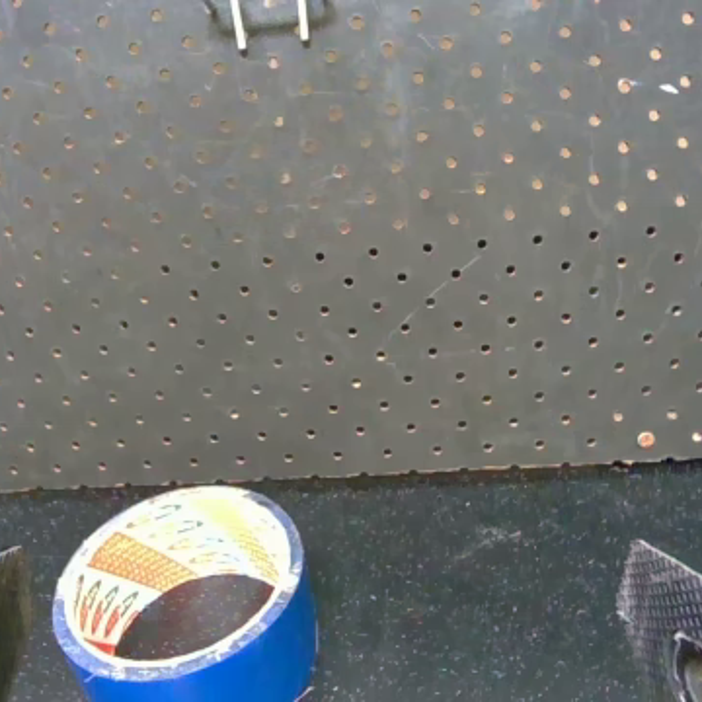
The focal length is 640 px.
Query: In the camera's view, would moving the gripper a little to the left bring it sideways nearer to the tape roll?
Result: yes
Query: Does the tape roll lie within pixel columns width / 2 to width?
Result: no
